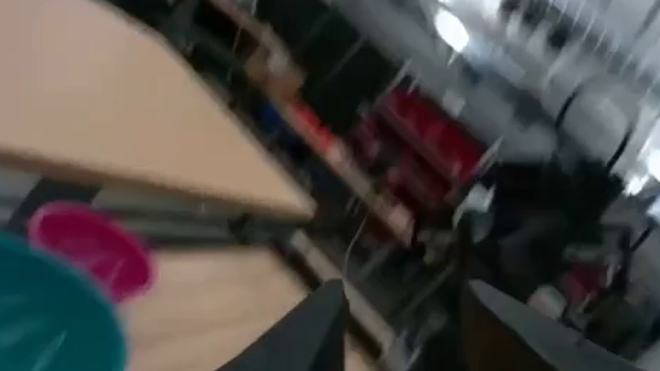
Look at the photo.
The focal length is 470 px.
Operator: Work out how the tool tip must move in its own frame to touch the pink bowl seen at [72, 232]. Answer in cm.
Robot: 29.8 cm to the left, then 10.6 cm down, then 31.9 cm forward
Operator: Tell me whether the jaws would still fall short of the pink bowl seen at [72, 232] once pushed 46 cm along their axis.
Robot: no
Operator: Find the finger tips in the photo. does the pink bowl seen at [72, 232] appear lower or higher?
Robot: higher
